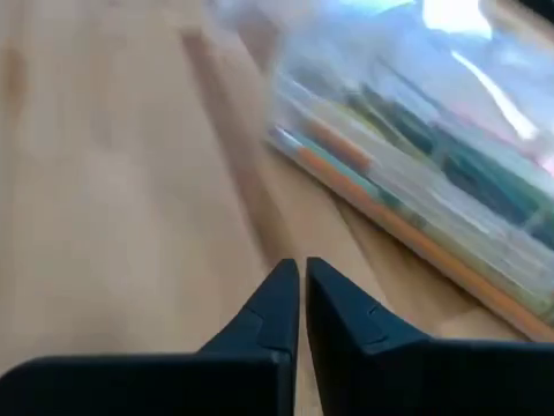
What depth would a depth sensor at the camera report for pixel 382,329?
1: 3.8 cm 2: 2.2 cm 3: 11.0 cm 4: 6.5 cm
4
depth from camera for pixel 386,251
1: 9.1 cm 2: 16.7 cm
2
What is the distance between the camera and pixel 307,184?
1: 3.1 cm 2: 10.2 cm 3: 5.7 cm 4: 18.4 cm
4
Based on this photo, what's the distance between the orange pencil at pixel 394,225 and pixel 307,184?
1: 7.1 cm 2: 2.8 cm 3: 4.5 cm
3
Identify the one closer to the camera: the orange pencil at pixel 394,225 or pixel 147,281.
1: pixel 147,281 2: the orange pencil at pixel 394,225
1
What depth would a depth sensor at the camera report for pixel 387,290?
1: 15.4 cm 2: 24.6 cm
1
